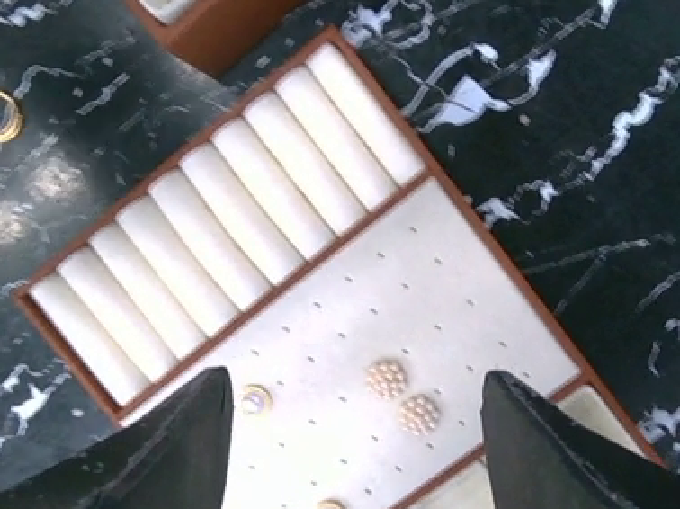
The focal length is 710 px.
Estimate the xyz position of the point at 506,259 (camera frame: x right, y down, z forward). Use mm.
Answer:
(59, 2, 246)

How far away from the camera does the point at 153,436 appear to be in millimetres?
104

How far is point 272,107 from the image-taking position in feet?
0.832

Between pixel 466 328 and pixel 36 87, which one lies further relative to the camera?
pixel 36 87

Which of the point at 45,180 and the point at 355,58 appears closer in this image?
the point at 355,58

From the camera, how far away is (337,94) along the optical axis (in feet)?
0.824

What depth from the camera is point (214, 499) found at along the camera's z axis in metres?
0.128

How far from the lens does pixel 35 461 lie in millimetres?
297

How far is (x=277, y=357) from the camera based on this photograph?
25.8cm

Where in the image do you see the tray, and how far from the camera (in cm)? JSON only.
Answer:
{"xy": [375, 276], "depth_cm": 25.2}

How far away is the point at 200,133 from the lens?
0.278 m

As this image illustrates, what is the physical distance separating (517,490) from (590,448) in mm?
20

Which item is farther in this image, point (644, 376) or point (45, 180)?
point (45, 180)

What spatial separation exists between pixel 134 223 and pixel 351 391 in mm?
101

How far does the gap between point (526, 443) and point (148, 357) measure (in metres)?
0.189

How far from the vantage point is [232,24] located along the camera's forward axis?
0.241 metres

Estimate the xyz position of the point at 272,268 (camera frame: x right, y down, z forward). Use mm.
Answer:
(-24, 5, 258)

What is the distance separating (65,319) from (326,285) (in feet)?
0.331
